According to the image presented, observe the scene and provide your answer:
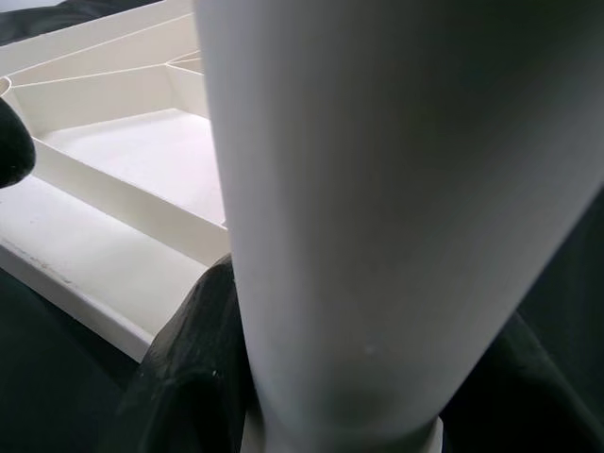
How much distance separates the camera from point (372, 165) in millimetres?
46

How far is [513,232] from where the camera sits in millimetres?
53

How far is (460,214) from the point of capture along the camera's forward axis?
0.049 meters

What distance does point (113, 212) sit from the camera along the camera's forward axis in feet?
0.634

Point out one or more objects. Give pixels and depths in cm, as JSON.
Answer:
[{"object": "leg", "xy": [378, 208], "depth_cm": 4.9}]

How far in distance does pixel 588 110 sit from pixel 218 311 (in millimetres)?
57

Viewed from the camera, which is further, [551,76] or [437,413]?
[437,413]

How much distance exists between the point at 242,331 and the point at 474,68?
49 millimetres

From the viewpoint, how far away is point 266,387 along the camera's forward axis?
0.061 m

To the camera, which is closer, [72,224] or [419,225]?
[419,225]

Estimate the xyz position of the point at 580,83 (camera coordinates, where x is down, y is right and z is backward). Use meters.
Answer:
(-0.015, 0.030, -0.041)

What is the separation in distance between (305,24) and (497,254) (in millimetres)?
40

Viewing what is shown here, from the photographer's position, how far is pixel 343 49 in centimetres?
4.1

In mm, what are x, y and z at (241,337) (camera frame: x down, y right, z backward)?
(19, -10, -62)

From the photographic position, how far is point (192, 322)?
0.062 m

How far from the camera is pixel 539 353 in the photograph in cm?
6.0

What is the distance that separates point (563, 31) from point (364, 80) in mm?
20
